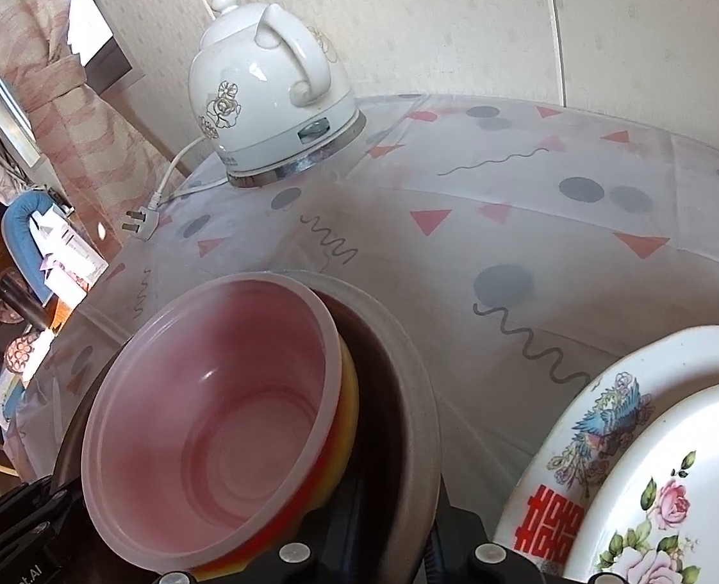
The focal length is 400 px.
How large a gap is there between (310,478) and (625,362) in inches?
4.20

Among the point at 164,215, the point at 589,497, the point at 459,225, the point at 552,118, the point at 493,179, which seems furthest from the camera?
the point at 164,215

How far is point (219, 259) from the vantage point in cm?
30.2

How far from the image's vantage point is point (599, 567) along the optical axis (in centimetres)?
8.2

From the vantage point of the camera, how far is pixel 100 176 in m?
0.457

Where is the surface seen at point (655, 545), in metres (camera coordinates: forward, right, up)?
(0.082, 0.099, -0.078)

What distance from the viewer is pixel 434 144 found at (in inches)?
12.25

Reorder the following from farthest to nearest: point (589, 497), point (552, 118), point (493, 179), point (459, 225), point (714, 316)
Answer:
1. point (552, 118)
2. point (493, 179)
3. point (459, 225)
4. point (714, 316)
5. point (589, 497)

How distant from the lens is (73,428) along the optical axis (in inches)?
5.77

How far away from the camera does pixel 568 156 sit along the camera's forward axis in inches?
10.08

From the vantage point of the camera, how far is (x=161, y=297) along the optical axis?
0.986 feet

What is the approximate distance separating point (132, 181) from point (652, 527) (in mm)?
665

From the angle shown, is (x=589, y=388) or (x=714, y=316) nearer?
(x=589, y=388)

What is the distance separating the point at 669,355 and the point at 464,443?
89 millimetres

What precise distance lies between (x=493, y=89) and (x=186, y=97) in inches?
18.94

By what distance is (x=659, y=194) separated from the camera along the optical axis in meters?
0.205

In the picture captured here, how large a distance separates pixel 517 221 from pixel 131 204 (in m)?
0.527

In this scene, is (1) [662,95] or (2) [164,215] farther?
(2) [164,215]

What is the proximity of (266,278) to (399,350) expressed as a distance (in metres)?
0.061

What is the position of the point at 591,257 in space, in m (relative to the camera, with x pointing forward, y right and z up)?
(0.188, 0.124, 0.024)

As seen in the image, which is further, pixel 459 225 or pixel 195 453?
pixel 459 225

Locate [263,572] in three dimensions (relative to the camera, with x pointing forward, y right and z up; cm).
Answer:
(6.3, -2.1, -5.5)

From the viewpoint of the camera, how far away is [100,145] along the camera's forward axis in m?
0.450
